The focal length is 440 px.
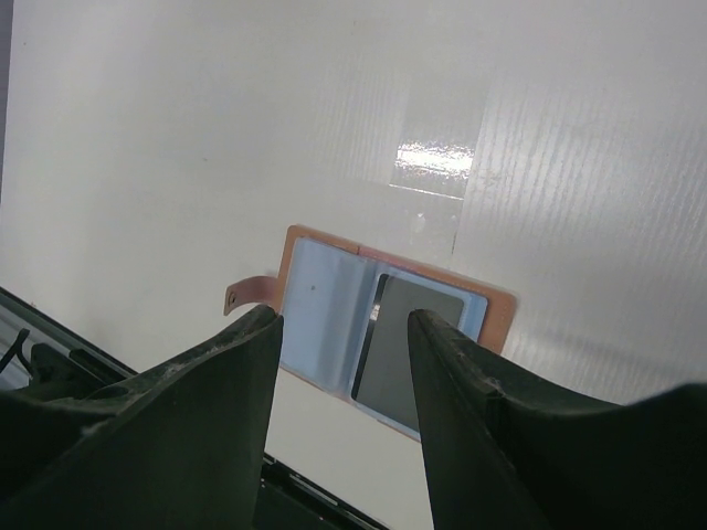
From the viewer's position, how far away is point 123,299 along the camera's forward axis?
0.42 meters

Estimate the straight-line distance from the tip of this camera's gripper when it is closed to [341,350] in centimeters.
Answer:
14.3

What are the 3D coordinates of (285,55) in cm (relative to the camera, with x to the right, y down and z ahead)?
(-4.6, -14.6, 30.6)

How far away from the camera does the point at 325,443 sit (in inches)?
11.90

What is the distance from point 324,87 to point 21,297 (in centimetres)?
47.9

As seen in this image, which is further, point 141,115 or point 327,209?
point 141,115

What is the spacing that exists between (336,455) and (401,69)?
257 mm

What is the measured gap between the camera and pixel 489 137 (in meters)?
0.24

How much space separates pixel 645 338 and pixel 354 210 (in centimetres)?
17.5

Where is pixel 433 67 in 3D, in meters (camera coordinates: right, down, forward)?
(0.049, -0.114, 0.254)

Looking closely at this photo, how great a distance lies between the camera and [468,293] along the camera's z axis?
0.800 feet

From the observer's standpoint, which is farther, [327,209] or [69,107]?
[69,107]

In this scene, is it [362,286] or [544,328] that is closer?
[544,328]

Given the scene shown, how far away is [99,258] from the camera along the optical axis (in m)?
0.43

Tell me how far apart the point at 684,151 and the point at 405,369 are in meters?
0.18

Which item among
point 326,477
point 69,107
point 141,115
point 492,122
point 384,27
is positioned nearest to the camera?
point 492,122

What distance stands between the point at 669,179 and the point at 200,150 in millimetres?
316

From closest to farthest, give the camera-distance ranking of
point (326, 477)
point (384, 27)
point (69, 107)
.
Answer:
point (384, 27), point (326, 477), point (69, 107)

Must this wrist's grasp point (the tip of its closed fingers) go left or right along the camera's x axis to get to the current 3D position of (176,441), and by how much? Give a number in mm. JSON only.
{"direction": "left", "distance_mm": 23}

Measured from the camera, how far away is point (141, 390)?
0.07 meters

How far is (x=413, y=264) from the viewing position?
0.865 feet

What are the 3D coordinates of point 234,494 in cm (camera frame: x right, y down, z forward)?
(-2.5, 5.0, 9.2)

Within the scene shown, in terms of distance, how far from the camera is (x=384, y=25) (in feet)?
0.88

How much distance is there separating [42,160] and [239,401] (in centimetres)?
52.7

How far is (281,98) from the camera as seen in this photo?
31.0cm

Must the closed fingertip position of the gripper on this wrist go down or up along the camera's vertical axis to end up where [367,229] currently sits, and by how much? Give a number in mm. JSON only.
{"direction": "up", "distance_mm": 40}

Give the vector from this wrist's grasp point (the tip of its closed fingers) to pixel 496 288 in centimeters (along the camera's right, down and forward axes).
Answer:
(8.4, -0.4, 9.1)
